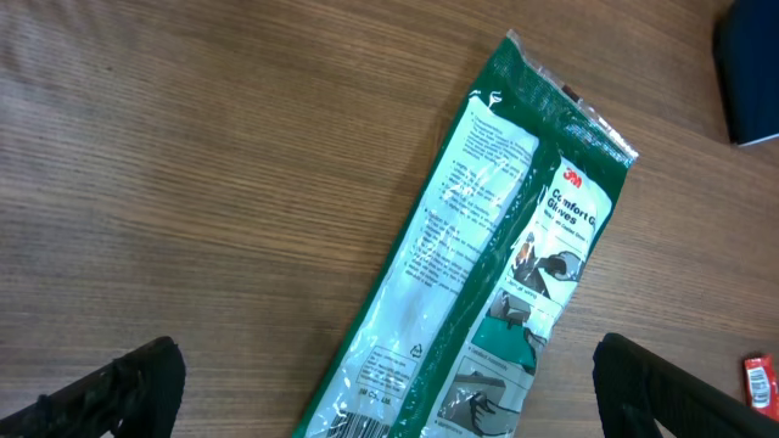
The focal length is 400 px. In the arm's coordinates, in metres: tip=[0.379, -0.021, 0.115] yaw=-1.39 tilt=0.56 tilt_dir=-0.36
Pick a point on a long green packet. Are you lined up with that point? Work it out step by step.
Long green packet: pixel (431, 372)
Where the gripper would land: (315, 282)
Offset right in the picture ≈ 0.065 m
Offset up in the picture ≈ -0.051 m
Picture right, in the arm's axes = (cos(yaw), sin(yaw)) = (cos(-1.39), sin(-1.39)) = (0.180, -0.984)
Picture up, in the arm's axes = (-sin(yaw), cos(yaw)) = (0.984, 0.180)
Move = offset right × picture right + offset up × picture up = 0.065 × (0.180, -0.984) + (-0.051) × (0.984, 0.180) = (-0.038, -0.073) m
Target = tip + move = (0.379, -0.021) + (-0.038, -0.073) = (0.341, -0.094) m
Length of the move = √((-0.038)² + (-0.073)²) = 0.082 m
Lined up (within 0.02 m)? 0.082 ≥ 0.02, so no
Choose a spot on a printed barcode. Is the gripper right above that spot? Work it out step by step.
Printed barcode: pixel (758, 377)
Where the gripper would land: (315, 282)
Offset right in the picture ≈ 0.380 m
Offset up in the picture ≈ -0.095 m
Picture right, in the arm's axes = (cos(yaw), sin(yaw)) = (cos(-1.39), sin(-1.39)) = (0.180, -0.984)
Picture up, in the arm's axes = (-sin(yaw), cos(yaw)) = (0.984, 0.180)
Move = offset right × picture right + offset up × picture up = 0.380 × (0.180, -0.984) + (-0.095) × (0.984, 0.180) = (-0.025, -0.391) m
Target = tip + move = (0.379, -0.021) + (-0.025, -0.391) = (0.354, -0.412) m
Length of the move = √((-0.025)² + (-0.391)²) = 0.392 m
Lined up (within 0.02 m)? 0.392 ≥ 0.02, so no
